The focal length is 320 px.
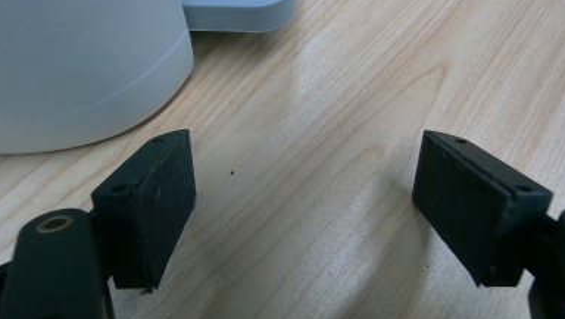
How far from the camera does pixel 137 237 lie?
0.066 m

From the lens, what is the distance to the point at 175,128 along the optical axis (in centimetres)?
11.5

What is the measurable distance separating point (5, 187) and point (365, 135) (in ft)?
0.402

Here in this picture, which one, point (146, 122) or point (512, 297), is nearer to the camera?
point (512, 297)

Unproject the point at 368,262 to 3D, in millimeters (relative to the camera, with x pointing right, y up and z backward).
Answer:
(26, -31, -96)

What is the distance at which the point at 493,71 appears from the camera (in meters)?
0.128

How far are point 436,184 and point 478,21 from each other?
10.0 centimetres

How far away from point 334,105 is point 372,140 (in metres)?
0.020

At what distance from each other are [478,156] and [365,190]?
39 millimetres

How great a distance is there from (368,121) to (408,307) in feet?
0.205

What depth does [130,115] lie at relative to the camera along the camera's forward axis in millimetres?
105

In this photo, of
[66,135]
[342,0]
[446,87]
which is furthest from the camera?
[342,0]

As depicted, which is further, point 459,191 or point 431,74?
point 431,74

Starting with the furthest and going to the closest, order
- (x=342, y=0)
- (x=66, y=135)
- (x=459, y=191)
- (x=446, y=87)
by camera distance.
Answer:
(x=342, y=0)
(x=446, y=87)
(x=66, y=135)
(x=459, y=191)

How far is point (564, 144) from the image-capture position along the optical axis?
114 millimetres

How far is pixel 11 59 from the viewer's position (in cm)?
7.4

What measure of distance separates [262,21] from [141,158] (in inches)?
2.32

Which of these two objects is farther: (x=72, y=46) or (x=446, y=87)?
(x=446, y=87)

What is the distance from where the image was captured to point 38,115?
3.53 inches

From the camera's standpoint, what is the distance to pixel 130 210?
0.210ft

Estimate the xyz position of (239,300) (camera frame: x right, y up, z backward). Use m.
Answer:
(-0.012, -0.040, -0.091)

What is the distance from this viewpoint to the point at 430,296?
9.2 cm

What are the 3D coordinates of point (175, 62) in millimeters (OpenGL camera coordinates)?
(-35, 32, -104)
